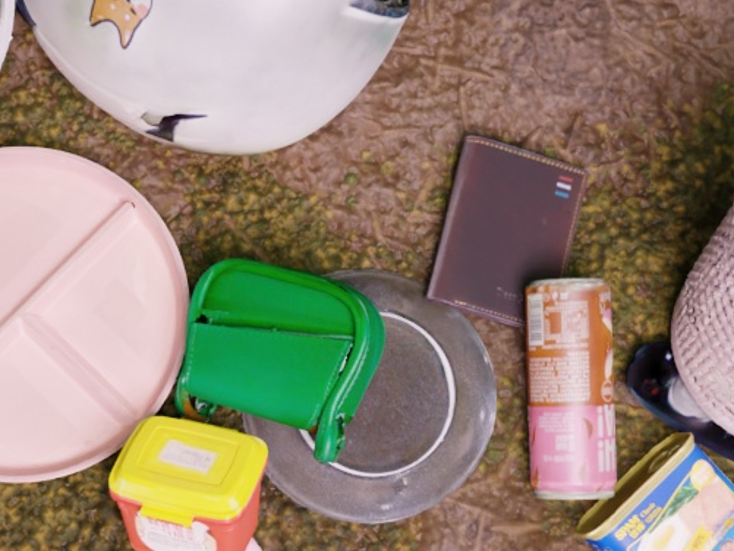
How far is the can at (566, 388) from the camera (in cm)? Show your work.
Endpoints: (568, 278), (574, 499)
Physical span: about 15.0 cm
Span in pixels = sqrt((574 - 568)^2 + (499 - 278)^2) = 221 px
Focal length: about 1340 px
Distance from the camera = focal length * physical span / span in pixels = 1340 * 15.0 / 221 = 91.0 cm
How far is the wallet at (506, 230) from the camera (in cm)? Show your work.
Endpoints: (528, 150), (488, 318)
Physical span: about 12.1 cm
Span in pixels = sqrt((528 - 488)^2 + (318 - 150)^2) = 173 px
Distance from the camera = focal length * physical span / span in pixels = 1340 * 12.1 / 173 = 93.7 cm
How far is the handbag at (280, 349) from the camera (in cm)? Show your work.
Endpoints: (188, 308), (375, 371)
Physical span: about 13.1 cm
Span in pixels = sqrt((375 - 188)^2 + (371 - 308)^2) = 197 px
Distance from the camera = focal length * physical span / span in pixels = 1340 * 13.1 / 197 = 89.1 cm
